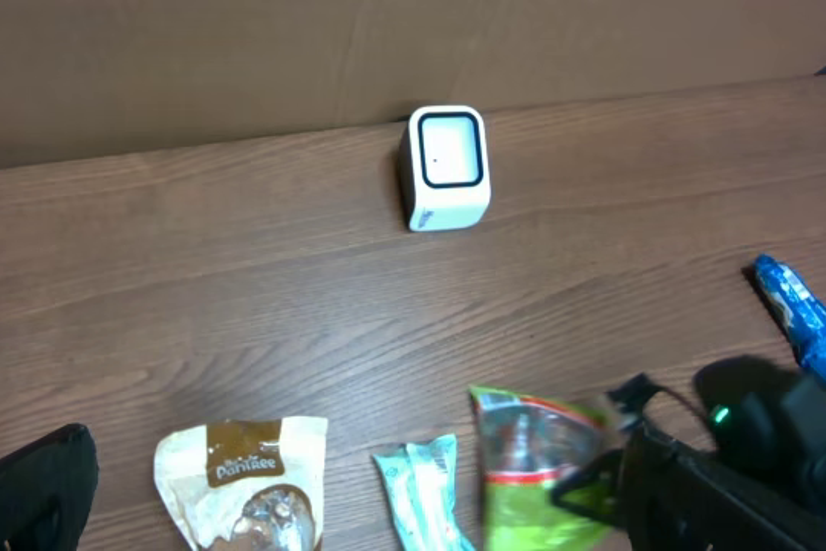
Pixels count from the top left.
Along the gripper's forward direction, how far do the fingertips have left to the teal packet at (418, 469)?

Approximately 28.3 centimeters.

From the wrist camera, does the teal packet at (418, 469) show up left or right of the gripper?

Right for the teal packet at (418, 469).

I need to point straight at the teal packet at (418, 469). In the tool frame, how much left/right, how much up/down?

It's 6.4 centimeters to the right and 31.1 centimeters down in the gripper's frame.

